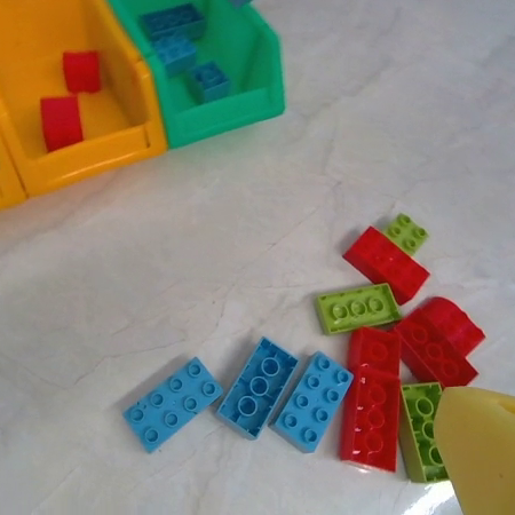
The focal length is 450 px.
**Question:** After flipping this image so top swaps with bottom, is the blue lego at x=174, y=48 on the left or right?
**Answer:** Left.

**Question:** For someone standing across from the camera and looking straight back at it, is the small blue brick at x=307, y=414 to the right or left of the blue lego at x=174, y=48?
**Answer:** Left.

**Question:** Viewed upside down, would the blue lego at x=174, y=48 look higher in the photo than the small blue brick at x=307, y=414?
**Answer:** No.

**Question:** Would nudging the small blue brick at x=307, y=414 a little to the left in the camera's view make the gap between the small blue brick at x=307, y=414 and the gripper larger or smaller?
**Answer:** Smaller.

